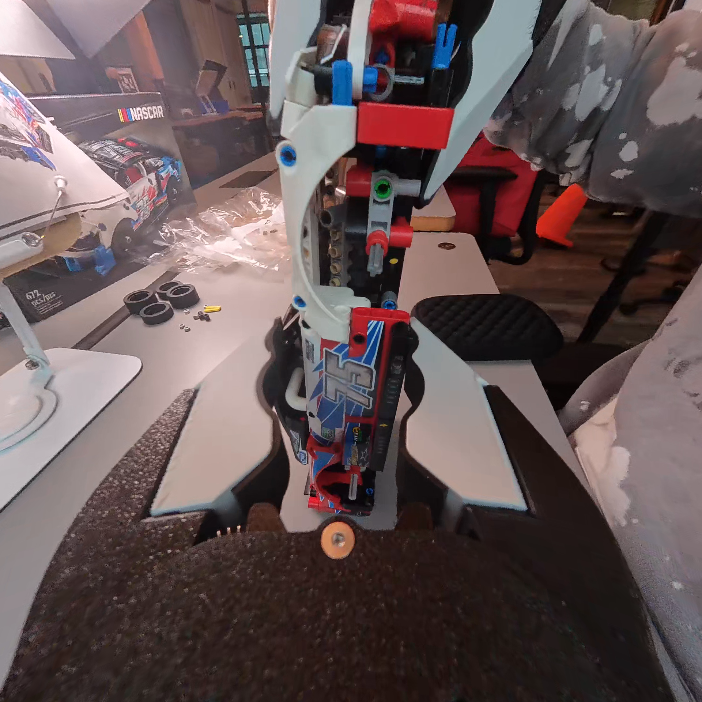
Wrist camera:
The white stand at pixel (57, 380) lies at roughly 35.6 cm from the camera.
The spot at (382, 413) lies at roughly 13.4 cm from the camera.
The grey table at pixel (171, 361) lies at roughly 38.0 cm from the camera.
The spot at (572, 289) lies at roughly 176.7 cm from the camera.
The spot at (129, 606) lies at roughly 4.4 cm from the camera.
The spot at (121, 447) lies at roughly 28.9 cm from the camera.
Of the spot at (51, 412) and the spot at (276, 8), the one with the larger depth is the spot at (51, 412).
The range from the camera to the spot at (167, 273) is 56.7 cm.
